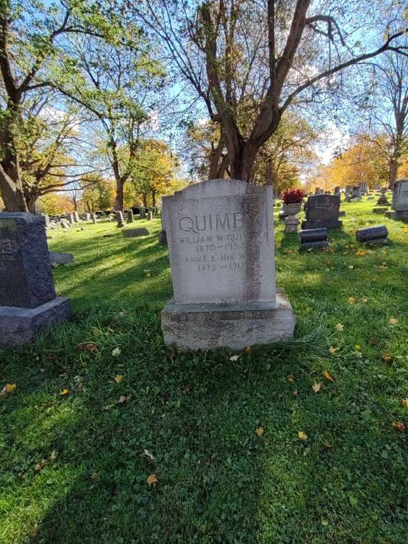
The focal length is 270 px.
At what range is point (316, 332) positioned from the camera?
3232mm

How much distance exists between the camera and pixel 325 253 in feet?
22.6

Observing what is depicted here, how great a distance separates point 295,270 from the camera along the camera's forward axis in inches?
230

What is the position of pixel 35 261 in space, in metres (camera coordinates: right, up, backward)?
(-2.35, 0.15, -3.86)

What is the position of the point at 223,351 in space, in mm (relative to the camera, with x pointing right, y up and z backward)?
(223, -920, -3121)

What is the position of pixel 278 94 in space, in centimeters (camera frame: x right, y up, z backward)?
(226, 533, -800)

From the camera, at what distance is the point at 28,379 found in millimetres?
3173

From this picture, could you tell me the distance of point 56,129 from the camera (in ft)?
55.2

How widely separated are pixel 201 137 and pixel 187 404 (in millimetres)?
16974

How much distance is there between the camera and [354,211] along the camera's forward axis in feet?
44.8

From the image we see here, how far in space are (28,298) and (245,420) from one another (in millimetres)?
3334

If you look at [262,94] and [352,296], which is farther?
[262,94]

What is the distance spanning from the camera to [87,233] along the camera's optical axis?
16.6m

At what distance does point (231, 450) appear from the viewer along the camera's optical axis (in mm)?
2152

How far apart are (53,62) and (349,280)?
11466 mm

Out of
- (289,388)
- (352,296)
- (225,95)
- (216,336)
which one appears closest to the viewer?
(289,388)

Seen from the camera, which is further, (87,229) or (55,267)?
(87,229)

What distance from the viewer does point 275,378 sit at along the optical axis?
9.10 feet

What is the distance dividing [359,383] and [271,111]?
815 centimetres

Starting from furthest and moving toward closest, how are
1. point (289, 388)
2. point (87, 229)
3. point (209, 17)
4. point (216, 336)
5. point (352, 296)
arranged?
1. point (87, 229)
2. point (209, 17)
3. point (352, 296)
4. point (216, 336)
5. point (289, 388)

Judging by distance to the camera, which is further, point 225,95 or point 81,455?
point 225,95

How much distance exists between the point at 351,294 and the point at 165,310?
3.11m

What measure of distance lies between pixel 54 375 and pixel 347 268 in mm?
5521
